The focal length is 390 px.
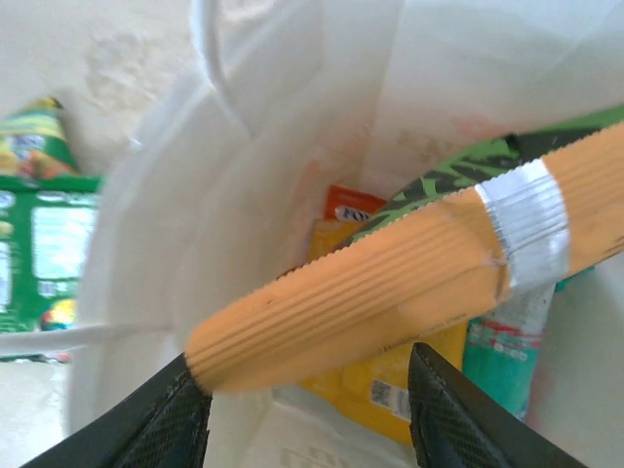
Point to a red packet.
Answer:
(349, 205)

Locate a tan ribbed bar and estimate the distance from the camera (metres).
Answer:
(390,283), 0.074 metres

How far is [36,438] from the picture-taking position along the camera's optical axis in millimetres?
336

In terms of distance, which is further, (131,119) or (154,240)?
(131,119)

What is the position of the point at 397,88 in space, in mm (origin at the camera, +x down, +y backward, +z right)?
(-63, -169, 39)

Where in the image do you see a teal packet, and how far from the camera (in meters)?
(502,341), 0.204 meters

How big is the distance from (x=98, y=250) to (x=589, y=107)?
171 millimetres

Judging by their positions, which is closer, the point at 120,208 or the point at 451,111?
the point at 120,208

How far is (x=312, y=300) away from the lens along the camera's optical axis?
76 mm

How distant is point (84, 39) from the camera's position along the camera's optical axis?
1.267ft

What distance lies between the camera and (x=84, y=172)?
0.367m

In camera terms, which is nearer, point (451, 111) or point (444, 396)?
point (444, 396)

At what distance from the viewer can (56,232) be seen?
0.312 meters

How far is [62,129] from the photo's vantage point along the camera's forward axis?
0.359 meters

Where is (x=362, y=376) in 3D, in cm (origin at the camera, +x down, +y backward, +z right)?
(9.4, -24.7, 3.4)

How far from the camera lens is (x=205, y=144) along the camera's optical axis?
0.379ft

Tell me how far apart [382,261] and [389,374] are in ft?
0.607

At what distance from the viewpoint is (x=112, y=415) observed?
0.204 feet

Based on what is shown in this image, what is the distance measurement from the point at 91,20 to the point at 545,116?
0.430m

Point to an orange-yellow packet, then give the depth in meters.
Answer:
(390, 385), 0.235 meters

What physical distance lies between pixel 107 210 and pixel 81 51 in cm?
38.7
